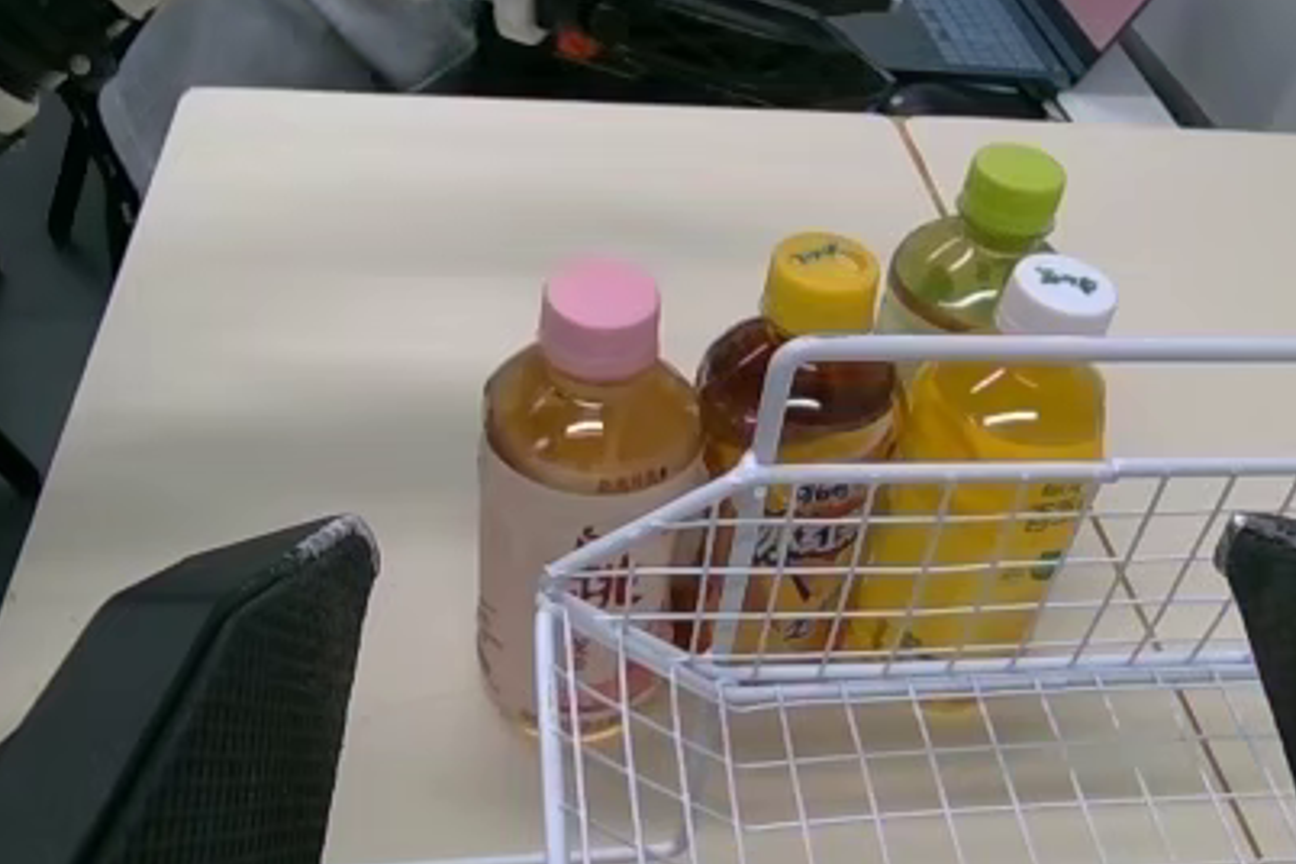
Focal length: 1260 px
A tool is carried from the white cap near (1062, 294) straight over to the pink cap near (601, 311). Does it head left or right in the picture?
Left
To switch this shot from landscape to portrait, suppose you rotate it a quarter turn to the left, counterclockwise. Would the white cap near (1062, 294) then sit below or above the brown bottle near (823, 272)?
Above
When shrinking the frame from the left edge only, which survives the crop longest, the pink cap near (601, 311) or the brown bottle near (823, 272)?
The brown bottle
